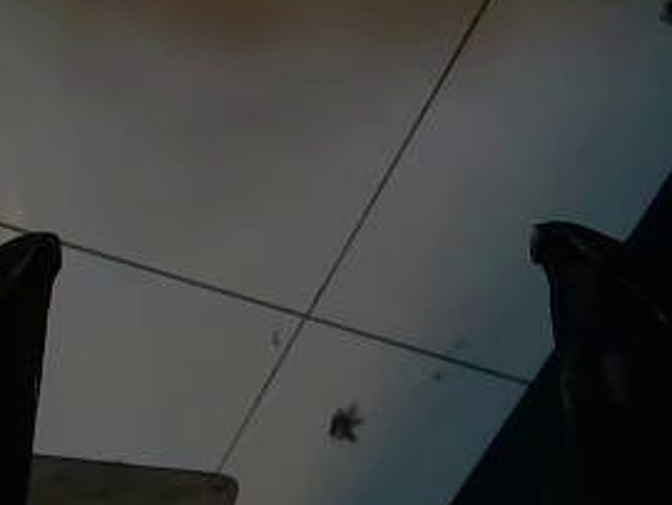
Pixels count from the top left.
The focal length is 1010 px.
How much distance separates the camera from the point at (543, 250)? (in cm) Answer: 11.7 centimeters
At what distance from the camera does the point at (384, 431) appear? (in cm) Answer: 94.2 centimeters
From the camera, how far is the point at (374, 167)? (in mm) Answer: 787 millimeters
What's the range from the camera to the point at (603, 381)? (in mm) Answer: 100 millimeters
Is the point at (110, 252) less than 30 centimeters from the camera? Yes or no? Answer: no
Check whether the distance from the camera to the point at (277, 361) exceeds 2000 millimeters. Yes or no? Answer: no
